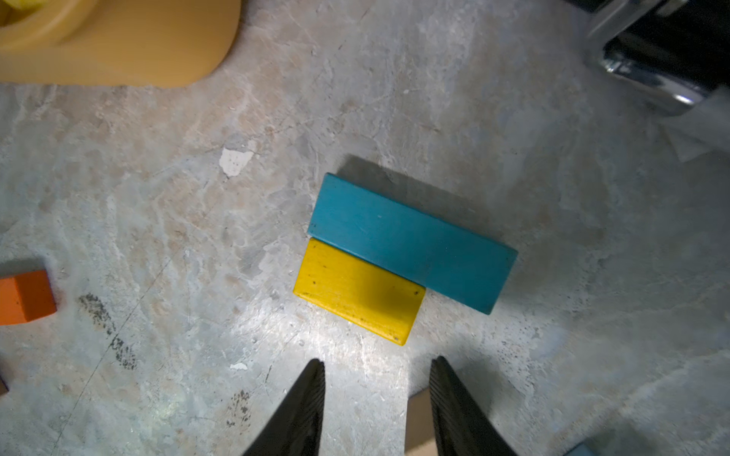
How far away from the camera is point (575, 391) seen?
0.12 metres

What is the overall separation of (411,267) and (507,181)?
5.8 cm

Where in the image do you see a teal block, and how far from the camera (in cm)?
(411, 241), 11.6 cm

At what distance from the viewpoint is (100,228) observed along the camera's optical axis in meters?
0.16

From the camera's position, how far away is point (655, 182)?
0.11 meters

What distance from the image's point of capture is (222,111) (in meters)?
0.14

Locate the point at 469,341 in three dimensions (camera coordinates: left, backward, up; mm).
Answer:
(-51, -131, -55)

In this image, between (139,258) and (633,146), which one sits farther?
(139,258)

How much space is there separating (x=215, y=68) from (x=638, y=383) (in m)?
0.26

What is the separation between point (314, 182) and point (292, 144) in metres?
0.02

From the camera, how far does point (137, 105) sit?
0.14 meters

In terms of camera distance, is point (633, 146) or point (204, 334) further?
point (204, 334)

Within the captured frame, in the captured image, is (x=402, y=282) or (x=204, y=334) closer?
(x=402, y=282)

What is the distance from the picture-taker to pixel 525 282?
123mm

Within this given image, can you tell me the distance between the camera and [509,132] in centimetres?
11.7

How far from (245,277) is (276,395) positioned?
0.07m

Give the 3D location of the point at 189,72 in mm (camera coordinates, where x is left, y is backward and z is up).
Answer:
(87, -124, 69)

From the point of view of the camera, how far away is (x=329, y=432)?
0.15 meters
